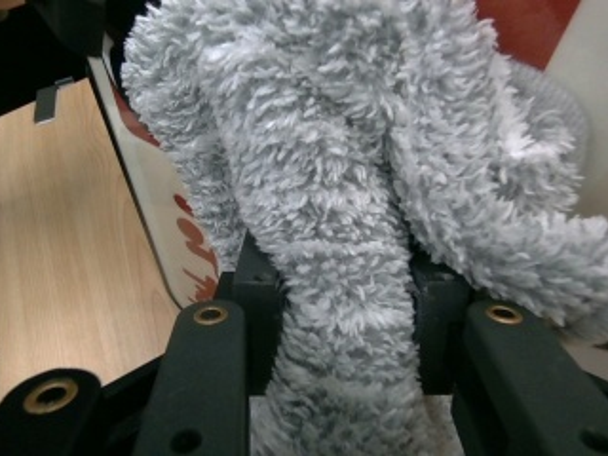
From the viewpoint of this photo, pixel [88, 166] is 36.4 cm away.
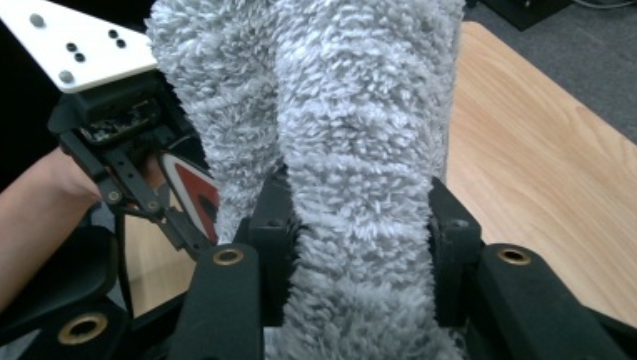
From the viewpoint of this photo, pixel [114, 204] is 21.2 cm away.
